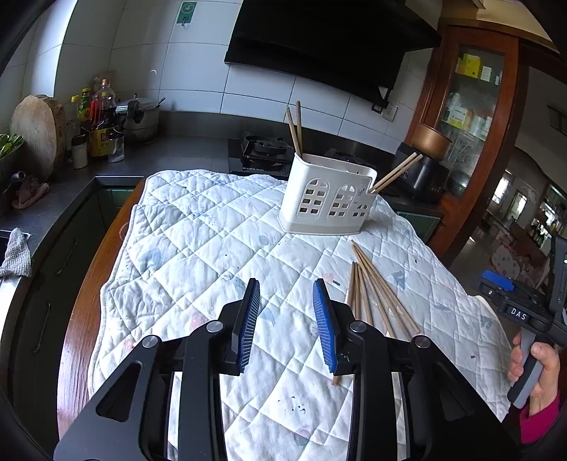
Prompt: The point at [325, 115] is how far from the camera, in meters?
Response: 1.064 m

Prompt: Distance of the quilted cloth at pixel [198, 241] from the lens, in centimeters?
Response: 34.3 cm

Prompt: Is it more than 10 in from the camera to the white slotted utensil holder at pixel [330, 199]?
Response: yes

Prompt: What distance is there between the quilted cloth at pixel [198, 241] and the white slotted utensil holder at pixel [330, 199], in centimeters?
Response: 24.5 cm

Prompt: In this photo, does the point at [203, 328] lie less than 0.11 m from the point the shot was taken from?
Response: yes

